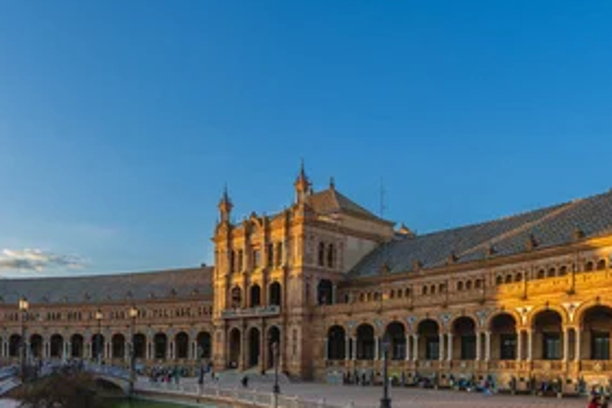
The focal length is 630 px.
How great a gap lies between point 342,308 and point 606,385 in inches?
1049

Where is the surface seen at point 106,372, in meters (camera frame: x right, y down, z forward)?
(-16.92, 14.23, 50.47)

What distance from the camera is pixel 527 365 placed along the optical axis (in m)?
40.6

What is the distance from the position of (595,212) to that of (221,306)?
37.7 meters

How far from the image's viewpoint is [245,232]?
6833 cm

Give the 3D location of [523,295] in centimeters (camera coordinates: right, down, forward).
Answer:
(1415, 624, 4200)

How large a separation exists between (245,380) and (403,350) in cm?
1539

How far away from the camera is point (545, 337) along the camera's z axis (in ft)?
147

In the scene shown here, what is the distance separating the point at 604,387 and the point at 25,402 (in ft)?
96.2

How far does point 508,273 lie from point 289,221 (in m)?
23.1

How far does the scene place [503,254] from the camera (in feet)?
162

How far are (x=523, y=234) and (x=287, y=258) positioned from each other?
22.4 metres

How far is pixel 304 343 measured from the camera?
5927cm

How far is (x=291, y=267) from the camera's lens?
62291 mm

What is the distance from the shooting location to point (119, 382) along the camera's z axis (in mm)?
48704

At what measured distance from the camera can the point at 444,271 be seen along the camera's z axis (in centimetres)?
5289

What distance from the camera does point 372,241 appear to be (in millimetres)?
70184

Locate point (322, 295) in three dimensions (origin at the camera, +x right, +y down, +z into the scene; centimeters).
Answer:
(150, 943, 6268)
